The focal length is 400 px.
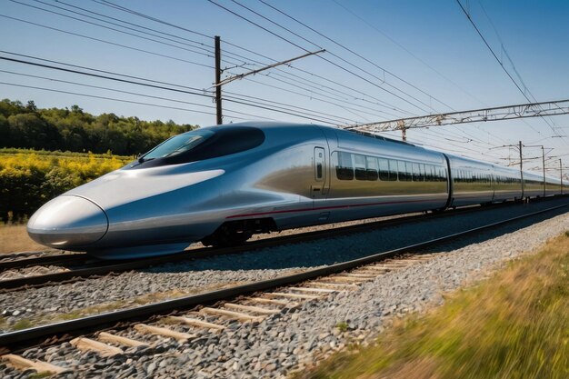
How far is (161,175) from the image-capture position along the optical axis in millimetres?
7027

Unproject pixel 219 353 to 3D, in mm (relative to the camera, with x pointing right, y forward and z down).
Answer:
(-499, 3057, 1257)

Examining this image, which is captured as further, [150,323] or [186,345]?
[150,323]

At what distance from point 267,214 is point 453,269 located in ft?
12.2

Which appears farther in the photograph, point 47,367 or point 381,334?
point 381,334

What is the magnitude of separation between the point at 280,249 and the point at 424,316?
16.1ft

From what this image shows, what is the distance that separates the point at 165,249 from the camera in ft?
23.1

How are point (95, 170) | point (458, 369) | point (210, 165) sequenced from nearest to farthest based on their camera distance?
1. point (458, 369)
2. point (210, 165)
3. point (95, 170)

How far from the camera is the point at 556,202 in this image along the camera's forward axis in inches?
1414

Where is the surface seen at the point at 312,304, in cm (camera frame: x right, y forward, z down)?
(31, 441, 128)

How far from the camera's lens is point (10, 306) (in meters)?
4.48

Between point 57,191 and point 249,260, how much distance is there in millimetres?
12053

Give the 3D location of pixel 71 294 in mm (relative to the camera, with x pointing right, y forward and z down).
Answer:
(-2641, 4930, 1306)

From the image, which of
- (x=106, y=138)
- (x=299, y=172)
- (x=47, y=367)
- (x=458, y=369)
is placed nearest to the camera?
(x=458, y=369)

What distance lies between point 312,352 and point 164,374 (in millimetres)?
1085

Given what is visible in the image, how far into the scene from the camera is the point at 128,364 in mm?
2840

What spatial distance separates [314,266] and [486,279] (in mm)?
2729

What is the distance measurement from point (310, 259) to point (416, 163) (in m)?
9.13

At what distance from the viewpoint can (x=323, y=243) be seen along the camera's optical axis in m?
9.29

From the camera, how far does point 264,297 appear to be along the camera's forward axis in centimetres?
488

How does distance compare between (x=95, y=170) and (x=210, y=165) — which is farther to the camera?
(x=95, y=170)

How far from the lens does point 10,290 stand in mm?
5129

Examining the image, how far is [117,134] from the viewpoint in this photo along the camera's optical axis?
6862 cm
